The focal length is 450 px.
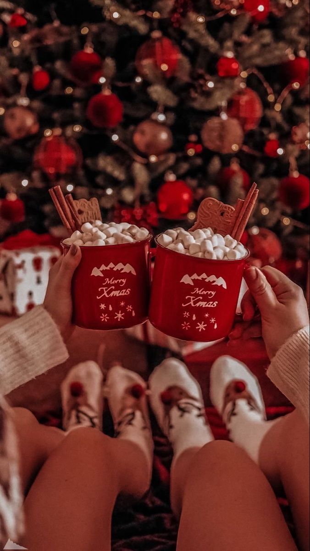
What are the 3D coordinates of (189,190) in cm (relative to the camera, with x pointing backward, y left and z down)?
(-167, -13, -32)

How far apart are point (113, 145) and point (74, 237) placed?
138 cm

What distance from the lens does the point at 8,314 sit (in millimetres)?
1627

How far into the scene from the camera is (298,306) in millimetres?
633

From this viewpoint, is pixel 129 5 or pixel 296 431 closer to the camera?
pixel 296 431

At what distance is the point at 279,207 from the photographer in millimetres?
1814

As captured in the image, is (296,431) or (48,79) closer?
(296,431)

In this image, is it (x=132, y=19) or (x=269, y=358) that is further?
(x=132, y=19)

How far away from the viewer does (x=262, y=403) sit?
3.75 ft

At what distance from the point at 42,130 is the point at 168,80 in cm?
57

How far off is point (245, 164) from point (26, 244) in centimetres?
97

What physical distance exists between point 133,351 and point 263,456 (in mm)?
778

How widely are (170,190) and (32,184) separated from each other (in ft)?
1.91

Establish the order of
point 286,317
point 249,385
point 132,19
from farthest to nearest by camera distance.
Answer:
point 132,19
point 249,385
point 286,317

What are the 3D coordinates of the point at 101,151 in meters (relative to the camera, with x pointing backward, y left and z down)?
(-1.99, 0.24, -0.55)

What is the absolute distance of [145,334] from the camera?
5.23 feet

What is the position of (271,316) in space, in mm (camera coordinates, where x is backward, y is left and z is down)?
(-649, -168, 58)

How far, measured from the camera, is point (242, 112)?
5.51 feet

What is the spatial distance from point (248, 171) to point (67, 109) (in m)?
0.80

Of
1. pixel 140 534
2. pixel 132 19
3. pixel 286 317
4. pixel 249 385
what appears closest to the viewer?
pixel 286 317

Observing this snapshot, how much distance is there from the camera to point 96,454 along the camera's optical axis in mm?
725

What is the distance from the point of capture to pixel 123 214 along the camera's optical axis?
1734 mm

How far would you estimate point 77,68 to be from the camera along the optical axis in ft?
5.41
